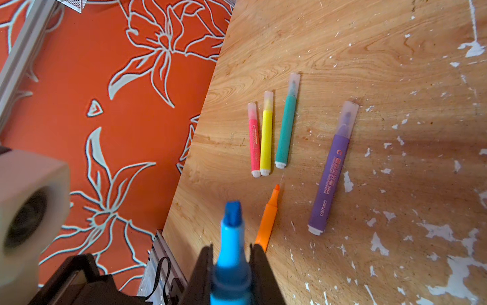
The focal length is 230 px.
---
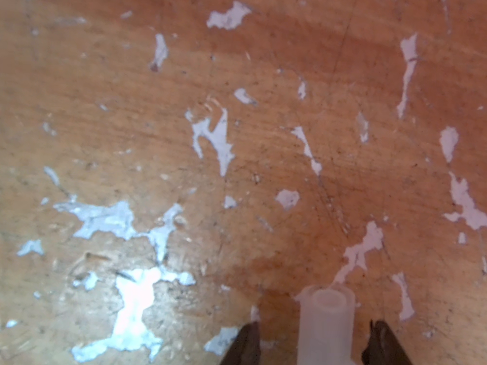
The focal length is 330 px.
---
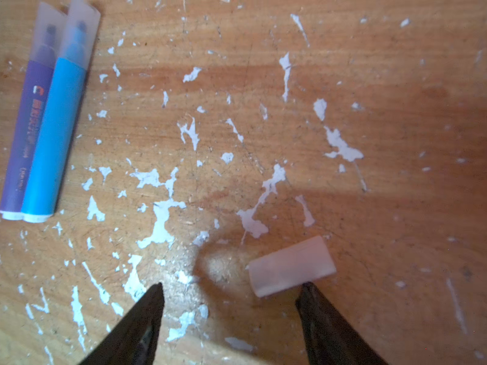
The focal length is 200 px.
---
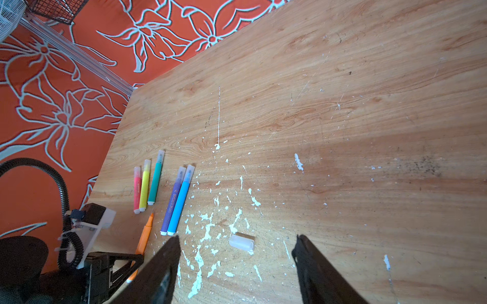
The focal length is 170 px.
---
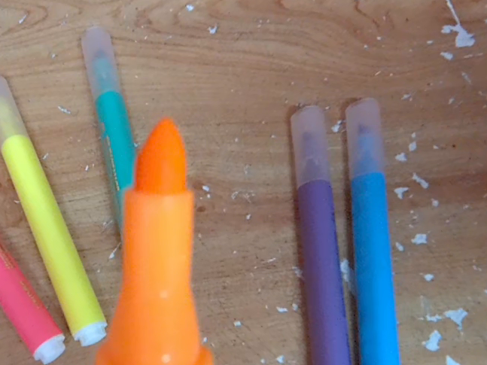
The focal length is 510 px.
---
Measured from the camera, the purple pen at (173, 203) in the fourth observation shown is 360 mm away.
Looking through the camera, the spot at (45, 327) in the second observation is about 109 mm away.
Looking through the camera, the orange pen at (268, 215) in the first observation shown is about 301 mm away.
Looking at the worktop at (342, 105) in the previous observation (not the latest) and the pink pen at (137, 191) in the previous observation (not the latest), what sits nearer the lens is the worktop.
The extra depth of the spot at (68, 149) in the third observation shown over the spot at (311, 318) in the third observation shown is 47 mm.
